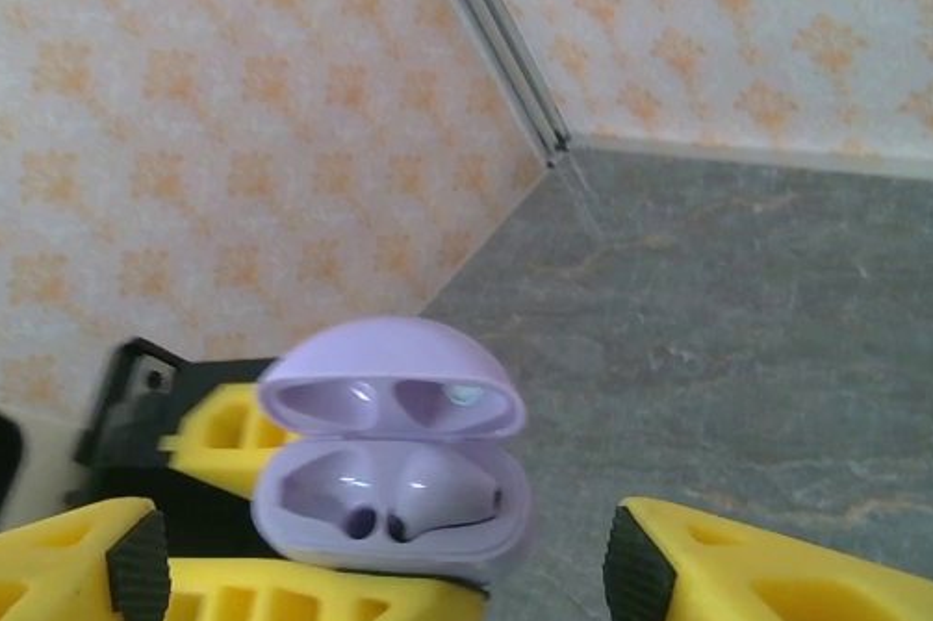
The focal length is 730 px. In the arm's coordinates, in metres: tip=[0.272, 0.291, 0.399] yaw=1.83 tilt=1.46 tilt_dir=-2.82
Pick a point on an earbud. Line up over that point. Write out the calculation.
Earbud: at (444, 492)
Where the gripper would land: below the image
Gap right in the image ≈ 0.000 m
Gap up in the image ≈ 0.020 m
Image right, in the arm's axes = (cos(yaw), sin(yaw)) = (cos(1.83), sin(1.83)) = (-0.256, 0.967)
Image up, in the arm's axes = (-sin(yaw), cos(yaw)) = (-0.967, -0.256)
Move = gap right · image right + gap up · image up = 0.000 · (-0.256, 0.967) + 0.020 · (-0.967, -0.256) = (-0.019, -0.005) m
Target = tip + move = (0.272, 0.291) + (-0.019, -0.005) = (0.253, 0.286) m
Distance to move = √((-0.019)² + (-0.005)²) = 0.01965 m
Lined up to begin with (within 0.02 m)? 0.01965 < 0.02, so yes
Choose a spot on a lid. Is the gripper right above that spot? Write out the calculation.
Lid: at (379, 377)
Where the gripper would land: below the image
Gap right in the image ≈ -0.002 m
Gap up in the image ≈ 0.032 m
Image right, in the arm's axes = (cos(yaw), sin(yaw)) = (cos(1.83), sin(1.83)) = (-0.256, 0.967)
Image up, in the arm's axes = (-sin(yaw), cos(yaw)) = (-0.967, -0.256)
Move = gap right · image right + gap up · image up = -0.002 · (-0.256, 0.967) + 0.032 · (-0.967, -0.256) = (-0.030, -0.010) m
Target = tip + move = (0.272, 0.291) + (-0.030, -0.010) = (0.242, 0.281) m
Distance to move = √((-0.030)² + (-0.010)²) = 0.032 m
Lined up (within 0.02 m)? 0.032 ≥ 0.02, so no
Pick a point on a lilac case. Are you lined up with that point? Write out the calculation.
Lilac case: at (399, 482)
Where the gripper would land: below the image
Gap right in the image ≈ -0.007 m
Gap up in the image ≈ 0.023 m
Image right, in the arm's axes = (cos(yaw), sin(yaw)) = (cos(1.83), sin(1.83)) = (-0.256, 0.967)
Image up, in the arm's axes = (-sin(yaw), cos(yaw)) = (-0.967, -0.256)
Move = gap right · image right + gap up · image up = -0.007 · (-0.256, 0.967) + 0.023 · (-0.967, -0.256) = (-0.020, -0.013) m
Target = tip + move = (0.272, 0.291) + (-0.020, -0.013) = (0.252, 0.278) m
Distance to move = √((-0.020)² + (-0.013)²) = 0.024 m
Lined up (within 0.02 m)? 0.024 ≥ 0.02, so no
